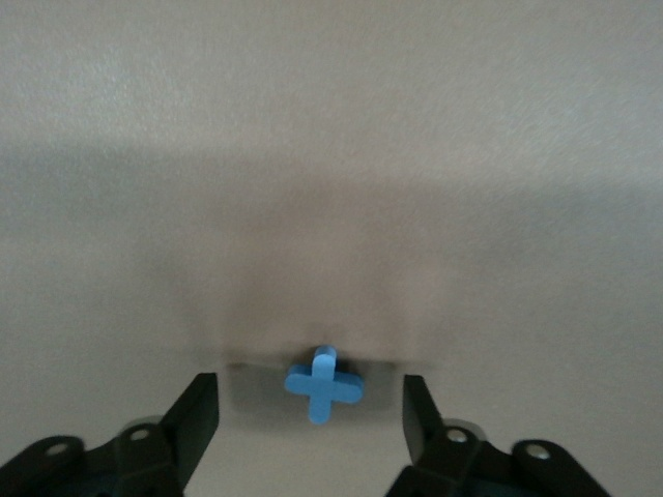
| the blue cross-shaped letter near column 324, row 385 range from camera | 15.2 centimetres |
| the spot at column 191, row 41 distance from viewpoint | 13.3 centimetres |
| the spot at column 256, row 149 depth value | 14.1 centimetres |
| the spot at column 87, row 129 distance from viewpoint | 14.0 centimetres |
